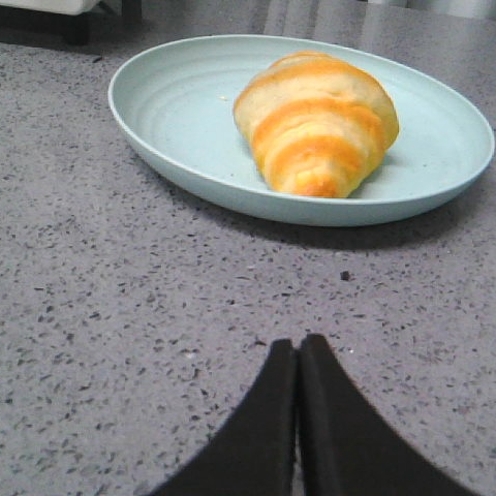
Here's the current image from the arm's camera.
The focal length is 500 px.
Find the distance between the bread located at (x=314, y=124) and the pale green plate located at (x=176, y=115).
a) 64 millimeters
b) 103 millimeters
b
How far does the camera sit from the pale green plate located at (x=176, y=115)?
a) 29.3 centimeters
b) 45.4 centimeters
a
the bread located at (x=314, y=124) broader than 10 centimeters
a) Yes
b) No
b
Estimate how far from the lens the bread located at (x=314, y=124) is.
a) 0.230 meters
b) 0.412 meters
a
